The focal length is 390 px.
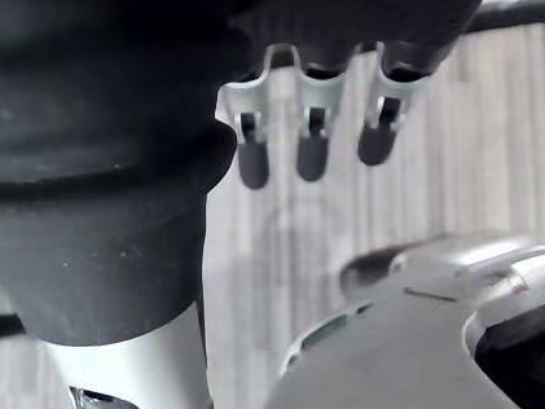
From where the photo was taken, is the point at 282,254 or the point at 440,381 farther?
the point at 282,254

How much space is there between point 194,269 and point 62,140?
33 mm

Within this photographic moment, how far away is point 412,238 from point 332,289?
0.407 ft

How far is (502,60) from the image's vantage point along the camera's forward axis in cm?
50.8

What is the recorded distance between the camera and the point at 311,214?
53.7cm

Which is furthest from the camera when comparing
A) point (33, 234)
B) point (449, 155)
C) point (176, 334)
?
point (449, 155)

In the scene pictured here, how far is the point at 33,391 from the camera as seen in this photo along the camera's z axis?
1.944 ft

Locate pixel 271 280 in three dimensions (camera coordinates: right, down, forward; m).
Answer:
(-0.001, 0.105, 0.535)

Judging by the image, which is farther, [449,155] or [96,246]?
[449,155]

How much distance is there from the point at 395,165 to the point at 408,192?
0.133 feet

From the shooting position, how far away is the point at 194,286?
0.076 metres

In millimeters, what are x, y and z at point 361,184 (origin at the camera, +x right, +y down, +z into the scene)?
(121, -27, 525)

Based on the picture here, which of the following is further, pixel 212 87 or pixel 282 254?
pixel 282 254

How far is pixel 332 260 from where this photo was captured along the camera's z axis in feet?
1.699

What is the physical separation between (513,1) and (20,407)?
89.6 cm

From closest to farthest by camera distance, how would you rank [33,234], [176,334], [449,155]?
[33,234] < [176,334] < [449,155]

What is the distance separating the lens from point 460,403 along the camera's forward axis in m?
0.069

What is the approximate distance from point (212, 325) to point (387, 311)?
444 mm

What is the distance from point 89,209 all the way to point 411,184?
50.3 cm

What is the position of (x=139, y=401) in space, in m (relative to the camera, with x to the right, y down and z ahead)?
(-0.028, 0.041, 0.080)

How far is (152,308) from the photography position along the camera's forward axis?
6.9cm

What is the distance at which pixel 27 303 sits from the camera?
0.210ft

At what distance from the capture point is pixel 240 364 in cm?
52.0
